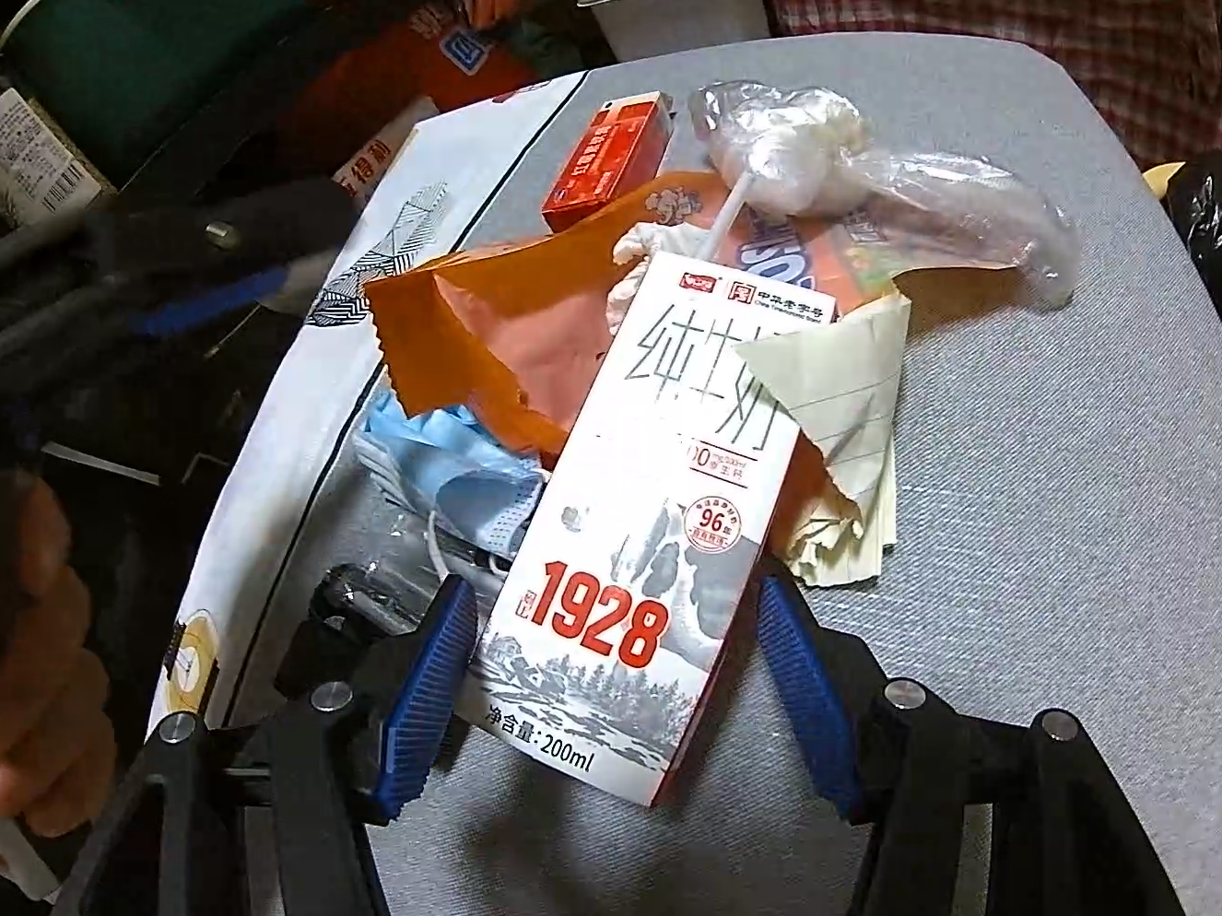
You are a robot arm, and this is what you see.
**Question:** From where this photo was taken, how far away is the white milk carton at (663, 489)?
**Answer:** roughly 4.5 inches

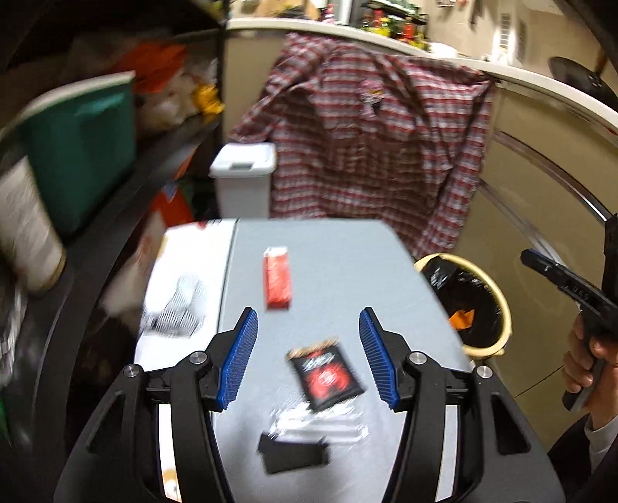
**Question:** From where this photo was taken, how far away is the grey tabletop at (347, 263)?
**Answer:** roughly 16.9 inches

